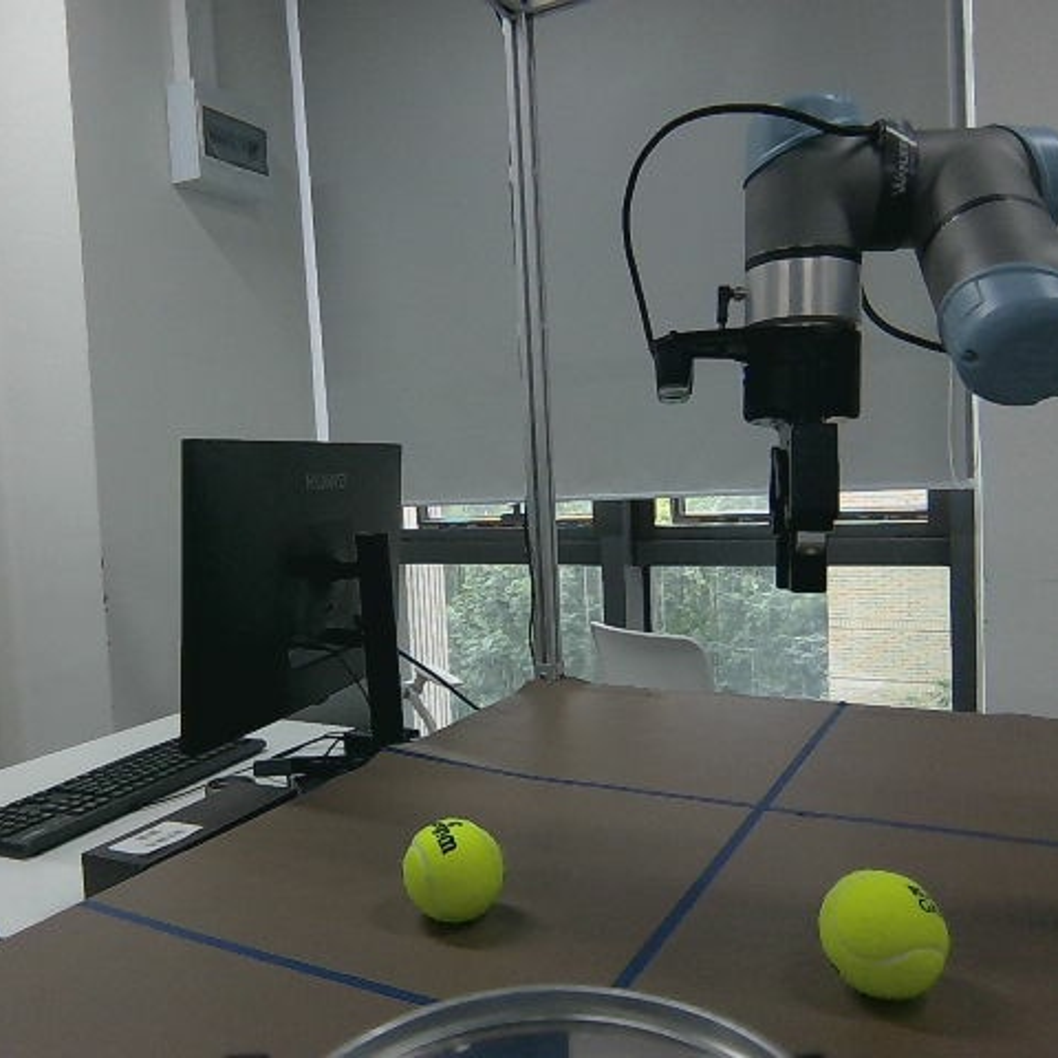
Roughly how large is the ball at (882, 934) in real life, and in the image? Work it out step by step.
Real span ≈ 6.7 cm
Opposite edges: (821, 934), (948, 934)
Apparent span = 948 - 821 = 127 px
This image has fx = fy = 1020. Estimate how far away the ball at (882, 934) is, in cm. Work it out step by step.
Distance from the camera = focal length * real span / apparent span = 1020 * 6.7 / 127 = 53.8 cm
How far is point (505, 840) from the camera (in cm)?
83.8
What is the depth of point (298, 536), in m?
1.187
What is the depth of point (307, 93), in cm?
284.7
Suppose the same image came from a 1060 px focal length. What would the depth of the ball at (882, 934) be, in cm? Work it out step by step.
Distance from the camera = focal length * real span / apparent span = 1060 * 6.7 / 127 = 55.9 cm
